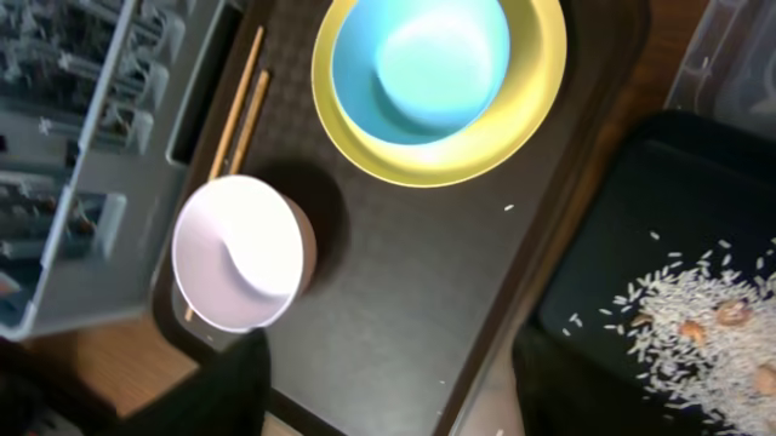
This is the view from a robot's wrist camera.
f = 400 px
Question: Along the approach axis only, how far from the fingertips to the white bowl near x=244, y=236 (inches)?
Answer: Looks like 9.1 inches.

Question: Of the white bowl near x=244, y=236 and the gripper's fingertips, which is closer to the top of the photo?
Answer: The white bowl near x=244, y=236 is nearer the top of the photo than the gripper's fingertips.

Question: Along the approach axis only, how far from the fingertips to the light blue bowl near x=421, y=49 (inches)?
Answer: Looks like 10.0 inches.

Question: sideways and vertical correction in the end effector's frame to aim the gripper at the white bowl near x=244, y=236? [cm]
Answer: It's 12.4 centimeters left and 8.8 centimeters down.

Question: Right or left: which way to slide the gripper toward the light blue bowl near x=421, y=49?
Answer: Right, as far as I can tell.

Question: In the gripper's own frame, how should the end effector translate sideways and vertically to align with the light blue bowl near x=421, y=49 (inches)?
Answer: Shift 1.0 inches right and 2.5 inches up.

